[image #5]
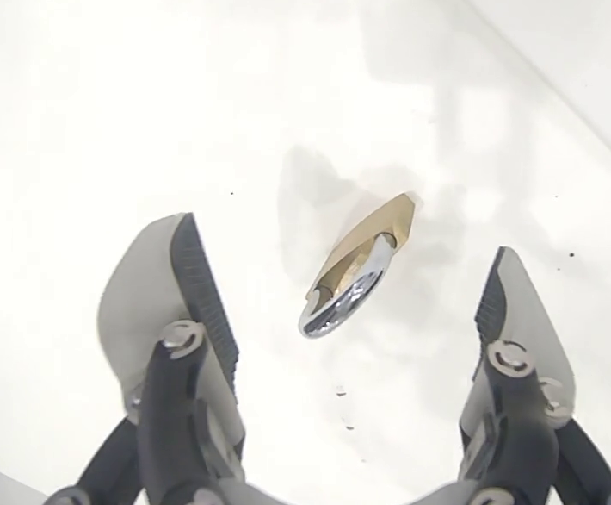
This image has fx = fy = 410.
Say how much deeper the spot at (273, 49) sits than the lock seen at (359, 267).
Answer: It's 2.5 cm deeper.
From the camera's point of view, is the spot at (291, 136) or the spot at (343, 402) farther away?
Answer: The more distant is the spot at (343, 402).
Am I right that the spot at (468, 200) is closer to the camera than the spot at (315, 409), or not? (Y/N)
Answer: Y
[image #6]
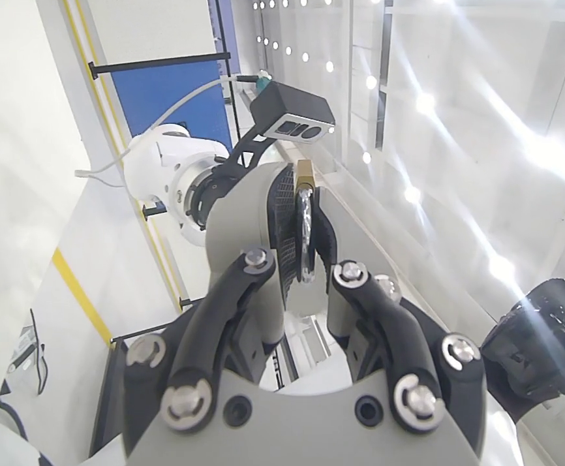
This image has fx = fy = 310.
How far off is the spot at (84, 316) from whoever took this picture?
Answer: The camera is 201.8 cm from the spot at (84, 316).
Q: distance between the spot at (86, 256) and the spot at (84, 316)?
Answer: My estimate is 40.3 cm.
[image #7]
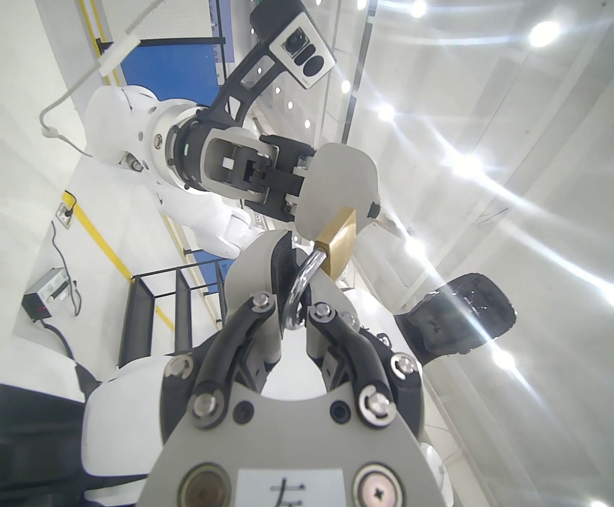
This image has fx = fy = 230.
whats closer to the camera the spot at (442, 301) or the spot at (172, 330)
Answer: Pretty sure it's the spot at (442, 301).
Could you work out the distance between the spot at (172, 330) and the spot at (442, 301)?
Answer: Around 323.2 cm, point to point.
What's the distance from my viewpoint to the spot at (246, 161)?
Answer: The spot at (246, 161) sits about 14.7 cm away.
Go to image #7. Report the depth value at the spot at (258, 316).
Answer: I'd say 8.7 cm.
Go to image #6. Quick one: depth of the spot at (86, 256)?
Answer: Looks like 218.9 cm.
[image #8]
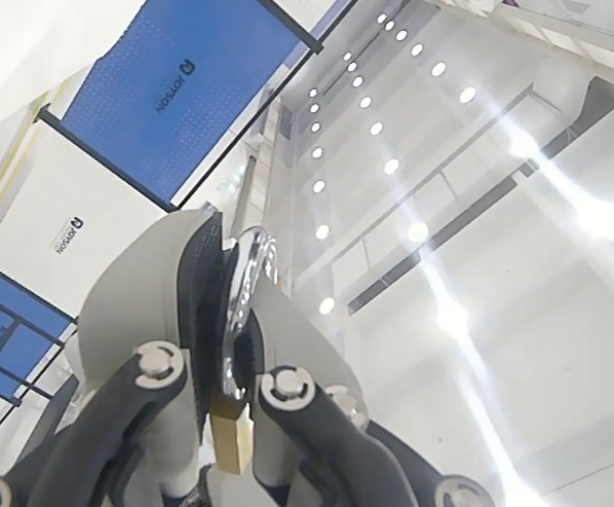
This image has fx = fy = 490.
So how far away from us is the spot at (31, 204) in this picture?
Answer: Somewhere near 375.2 cm.
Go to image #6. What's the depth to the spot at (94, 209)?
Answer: The spot at (94, 209) sits about 244.7 cm away.
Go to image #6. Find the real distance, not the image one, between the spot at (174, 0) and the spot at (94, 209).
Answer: Somewhere around 184.9 cm.
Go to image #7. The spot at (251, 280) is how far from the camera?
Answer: The depth is 10.7 cm.
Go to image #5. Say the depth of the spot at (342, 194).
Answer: Estimated at 16.3 cm.
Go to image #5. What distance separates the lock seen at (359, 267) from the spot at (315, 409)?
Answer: That's roughly 12.9 cm.
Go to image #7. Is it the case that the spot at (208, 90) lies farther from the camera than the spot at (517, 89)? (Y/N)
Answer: Y
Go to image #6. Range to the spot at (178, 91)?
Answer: It's 296.4 cm away.
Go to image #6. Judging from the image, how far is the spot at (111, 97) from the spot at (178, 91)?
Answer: Best guess: 61.3 cm.
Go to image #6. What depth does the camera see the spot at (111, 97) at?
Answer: Roughly 289.9 cm.
